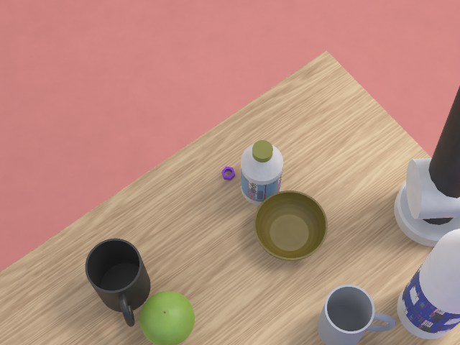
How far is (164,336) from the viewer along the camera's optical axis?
1040 millimetres

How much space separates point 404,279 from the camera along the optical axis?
44.48 inches

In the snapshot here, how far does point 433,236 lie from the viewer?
112.1 cm

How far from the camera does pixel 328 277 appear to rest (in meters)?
1.133

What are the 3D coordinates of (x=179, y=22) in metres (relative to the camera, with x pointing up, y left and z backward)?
(0.451, 0.152, -2.241)

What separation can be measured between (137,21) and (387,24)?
2.461ft

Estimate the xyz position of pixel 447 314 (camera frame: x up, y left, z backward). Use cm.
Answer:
(-18.3, -28.0, -95.9)

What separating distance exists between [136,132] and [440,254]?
132.1 centimetres

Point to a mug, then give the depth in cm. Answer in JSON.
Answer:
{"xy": [349, 316], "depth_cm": 110.4}

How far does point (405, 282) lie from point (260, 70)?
1.152m

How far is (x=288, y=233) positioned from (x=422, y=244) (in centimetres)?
20.7

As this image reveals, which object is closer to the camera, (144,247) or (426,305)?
(426,305)

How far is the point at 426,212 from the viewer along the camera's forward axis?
1.054 metres

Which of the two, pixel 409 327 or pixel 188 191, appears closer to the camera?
pixel 409 327

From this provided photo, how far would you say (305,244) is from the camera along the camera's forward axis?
45.25 inches

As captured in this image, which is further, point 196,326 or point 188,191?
point 188,191

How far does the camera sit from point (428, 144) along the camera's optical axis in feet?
6.755

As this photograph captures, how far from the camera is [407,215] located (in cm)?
113.6

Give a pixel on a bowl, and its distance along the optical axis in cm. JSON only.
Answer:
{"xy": [290, 225], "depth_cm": 116.5}
